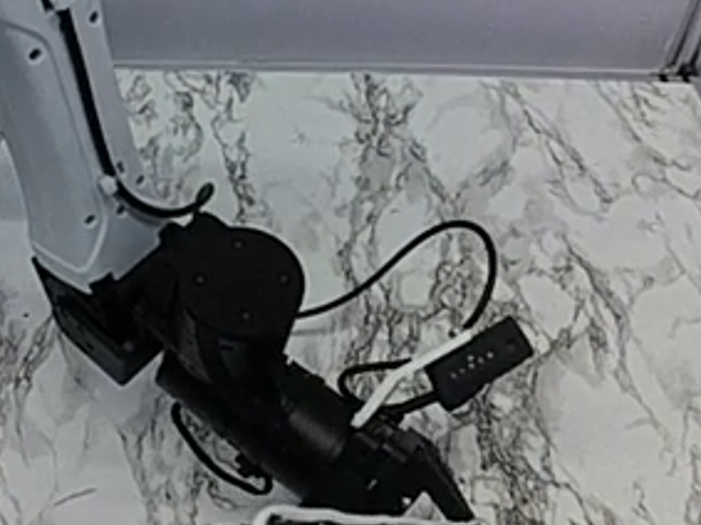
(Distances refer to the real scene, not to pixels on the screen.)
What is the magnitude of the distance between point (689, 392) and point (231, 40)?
537mm

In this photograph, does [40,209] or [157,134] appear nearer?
[40,209]

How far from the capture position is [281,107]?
746 millimetres

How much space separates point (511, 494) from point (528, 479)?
17 millimetres

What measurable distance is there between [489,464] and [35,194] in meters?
0.336

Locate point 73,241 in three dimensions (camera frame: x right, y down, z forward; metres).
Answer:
(-0.136, -0.009, 0.405)

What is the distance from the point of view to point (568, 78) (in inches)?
32.60

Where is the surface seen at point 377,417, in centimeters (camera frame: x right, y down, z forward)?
(1.4, 7.8, 42.7)

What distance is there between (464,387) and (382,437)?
0.046 m

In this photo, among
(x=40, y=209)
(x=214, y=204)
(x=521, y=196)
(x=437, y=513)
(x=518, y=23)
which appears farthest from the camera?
(x=518, y=23)

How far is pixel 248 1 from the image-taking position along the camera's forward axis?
31.04 inches

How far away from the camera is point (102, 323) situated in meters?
0.427

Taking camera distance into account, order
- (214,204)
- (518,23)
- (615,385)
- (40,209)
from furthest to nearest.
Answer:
(518,23)
(214,204)
(615,385)
(40,209)

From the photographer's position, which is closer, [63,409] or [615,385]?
[63,409]

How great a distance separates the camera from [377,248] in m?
0.657

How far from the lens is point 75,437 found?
52.6cm

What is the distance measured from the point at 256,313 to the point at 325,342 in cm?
23.0

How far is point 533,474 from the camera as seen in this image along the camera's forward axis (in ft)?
1.822

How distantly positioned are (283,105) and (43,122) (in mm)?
406

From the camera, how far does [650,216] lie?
71.7 centimetres

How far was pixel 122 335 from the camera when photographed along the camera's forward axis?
431 millimetres

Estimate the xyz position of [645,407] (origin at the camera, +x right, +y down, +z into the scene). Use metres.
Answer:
(0.214, 0.109, 0.595)

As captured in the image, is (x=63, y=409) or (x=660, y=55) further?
(x=660, y=55)
